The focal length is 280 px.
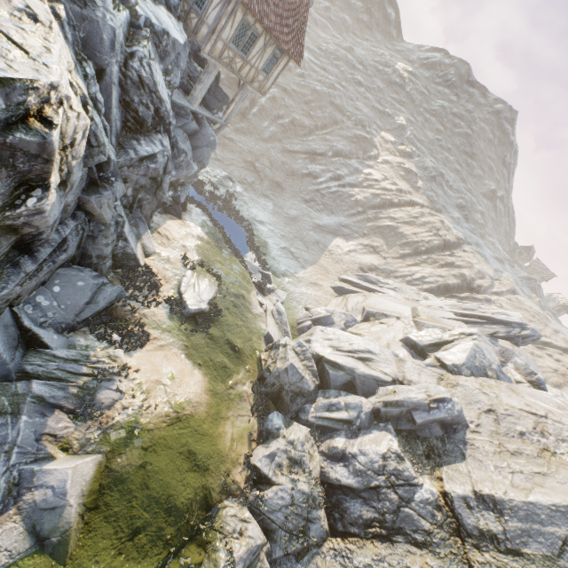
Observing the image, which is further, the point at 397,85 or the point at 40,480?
the point at 397,85

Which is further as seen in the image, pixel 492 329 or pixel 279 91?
pixel 279 91

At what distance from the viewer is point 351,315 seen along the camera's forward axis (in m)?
24.2

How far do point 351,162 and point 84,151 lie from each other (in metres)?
44.7

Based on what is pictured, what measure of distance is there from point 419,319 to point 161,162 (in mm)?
22251

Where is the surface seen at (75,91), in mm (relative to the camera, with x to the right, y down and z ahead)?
(-4151, -3832, 5664)

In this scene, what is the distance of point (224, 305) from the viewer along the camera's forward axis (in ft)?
55.0

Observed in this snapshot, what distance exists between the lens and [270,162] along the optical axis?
36875 millimetres

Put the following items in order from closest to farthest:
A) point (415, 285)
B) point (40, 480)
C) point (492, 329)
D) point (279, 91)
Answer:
point (40, 480)
point (492, 329)
point (415, 285)
point (279, 91)

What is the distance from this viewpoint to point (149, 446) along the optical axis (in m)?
8.77

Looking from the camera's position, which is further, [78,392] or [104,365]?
[104,365]

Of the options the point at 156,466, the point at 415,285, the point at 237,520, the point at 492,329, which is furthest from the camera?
the point at 415,285

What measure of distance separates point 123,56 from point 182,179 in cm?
811

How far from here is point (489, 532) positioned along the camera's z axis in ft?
34.1

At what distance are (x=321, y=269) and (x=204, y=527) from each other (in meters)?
24.5

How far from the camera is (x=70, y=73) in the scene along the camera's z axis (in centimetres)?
621

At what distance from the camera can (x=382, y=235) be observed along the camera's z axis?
39844mm

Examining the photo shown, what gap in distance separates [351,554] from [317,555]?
1294 millimetres

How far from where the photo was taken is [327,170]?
4159 cm

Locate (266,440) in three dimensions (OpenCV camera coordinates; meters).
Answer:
(-0.80, 7.23, 13.10)

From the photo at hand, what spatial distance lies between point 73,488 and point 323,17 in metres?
101

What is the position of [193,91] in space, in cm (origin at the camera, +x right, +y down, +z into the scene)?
(-565, -1193, 1764)

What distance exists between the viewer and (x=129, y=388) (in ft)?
31.3
